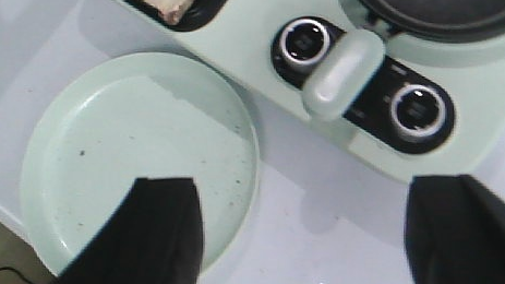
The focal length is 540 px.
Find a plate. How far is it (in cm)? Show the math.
Location: (153, 116)
Endpoints: (23, 165), (259, 160)
Span in the image = sqrt((259 - 23)^2 + (165 - 160)^2) = 236 px
True span: about 18.3 cm
Depth = focal length * true span / span in the image = 540 * 18.3 / 236 = 41.9 cm
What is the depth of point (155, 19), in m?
0.388
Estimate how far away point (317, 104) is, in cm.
31.2
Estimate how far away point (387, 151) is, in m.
0.341
